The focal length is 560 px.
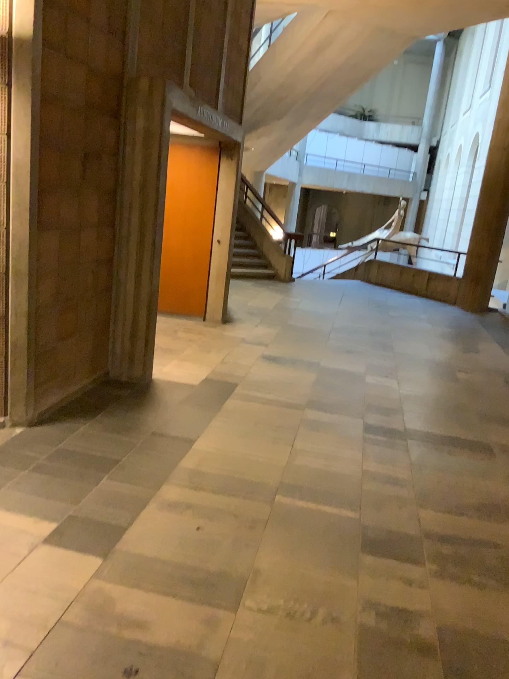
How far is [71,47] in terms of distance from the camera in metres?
3.36

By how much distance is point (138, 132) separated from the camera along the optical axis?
161 inches

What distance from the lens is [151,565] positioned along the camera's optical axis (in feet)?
7.73

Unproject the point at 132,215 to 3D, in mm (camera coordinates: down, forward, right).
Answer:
(-868, 4188, -897)

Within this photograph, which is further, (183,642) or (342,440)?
(342,440)

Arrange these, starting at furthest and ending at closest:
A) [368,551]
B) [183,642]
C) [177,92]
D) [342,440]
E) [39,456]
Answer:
[177,92]
[342,440]
[39,456]
[368,551]
[183,642]

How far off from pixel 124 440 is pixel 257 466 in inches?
32.7

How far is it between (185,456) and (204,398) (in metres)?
0.99

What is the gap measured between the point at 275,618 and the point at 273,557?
1.23 ft

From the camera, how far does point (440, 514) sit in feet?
9.96

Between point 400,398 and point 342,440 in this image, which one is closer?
point 342,440

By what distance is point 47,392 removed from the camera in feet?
12.2

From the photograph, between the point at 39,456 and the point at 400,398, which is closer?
the point at 39,456

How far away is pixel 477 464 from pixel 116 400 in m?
2.51

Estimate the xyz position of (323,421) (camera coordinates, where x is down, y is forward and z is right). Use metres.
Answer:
(0.66, 4.15, 0.51)

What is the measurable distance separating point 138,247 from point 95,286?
1.43 ft

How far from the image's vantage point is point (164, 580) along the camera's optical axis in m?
2.27

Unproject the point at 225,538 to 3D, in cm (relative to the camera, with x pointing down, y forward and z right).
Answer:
(95, 261, -13)

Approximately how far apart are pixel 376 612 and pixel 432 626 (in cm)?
22

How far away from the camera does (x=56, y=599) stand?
2.10 m

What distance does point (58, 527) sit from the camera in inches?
99.7

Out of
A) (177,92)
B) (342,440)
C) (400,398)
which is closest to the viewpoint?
(342,440)

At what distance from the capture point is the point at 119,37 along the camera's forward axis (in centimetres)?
391
